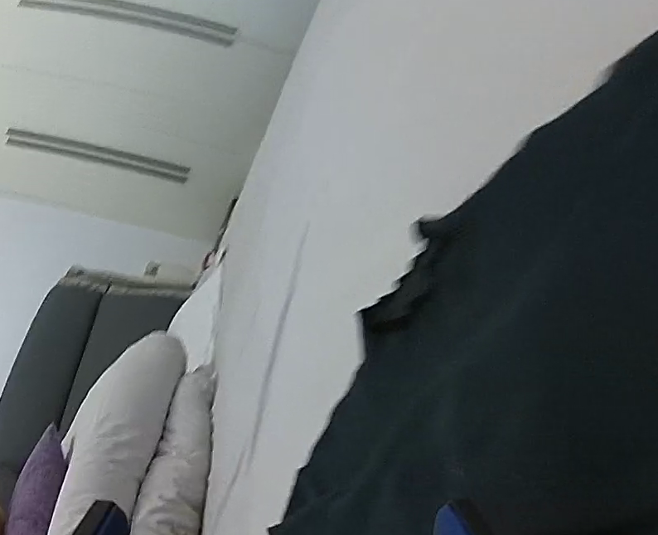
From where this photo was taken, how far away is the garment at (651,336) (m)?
0.129 m

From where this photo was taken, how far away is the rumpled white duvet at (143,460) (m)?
0.877 m

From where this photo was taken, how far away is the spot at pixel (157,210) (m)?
2.653 m

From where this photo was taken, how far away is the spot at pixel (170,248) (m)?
2.645 m

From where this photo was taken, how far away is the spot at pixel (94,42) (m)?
2.096 m

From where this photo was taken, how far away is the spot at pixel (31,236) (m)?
2.348 m

